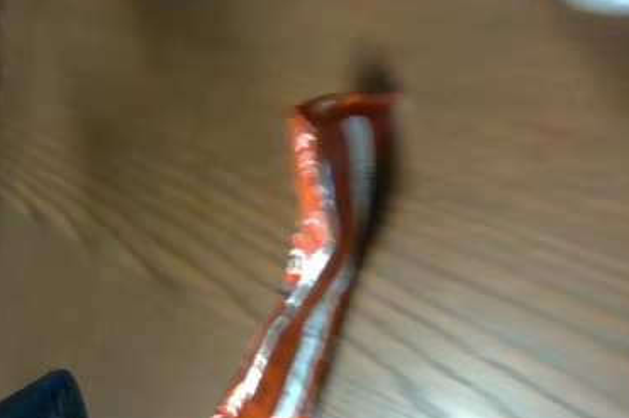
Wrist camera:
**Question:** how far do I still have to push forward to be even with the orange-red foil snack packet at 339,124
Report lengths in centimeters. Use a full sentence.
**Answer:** For the fingertips to be even with the orange-red foil snack packet at 339,124, the arm must advance 15.6 centimeters.

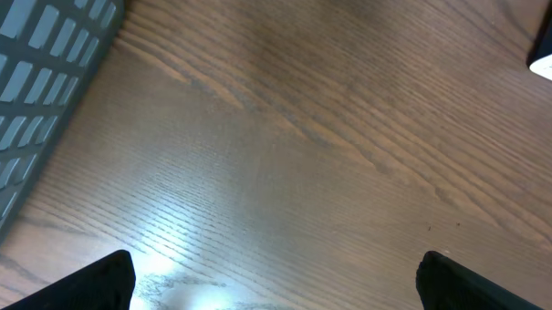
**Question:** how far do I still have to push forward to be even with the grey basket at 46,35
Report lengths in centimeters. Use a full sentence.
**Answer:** For the fingertips to be even with the grey basket at 46,35, the arm must advance 12.6 centimeters.

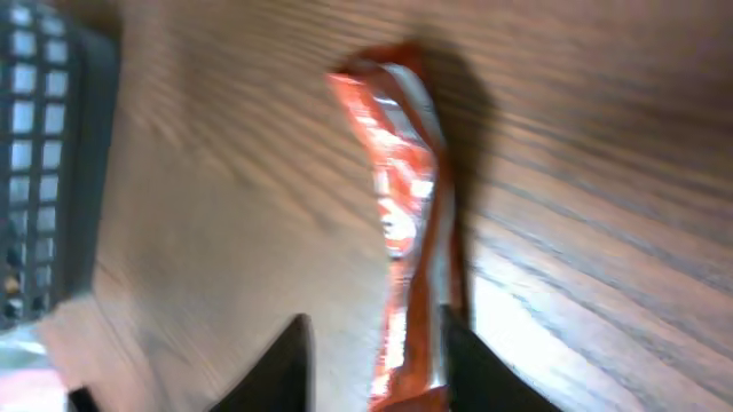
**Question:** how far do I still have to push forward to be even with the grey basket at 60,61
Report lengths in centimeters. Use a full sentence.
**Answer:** For the fingertips to be even with the grey basket at 60,61, the arm must advance 28.4 centimeters.

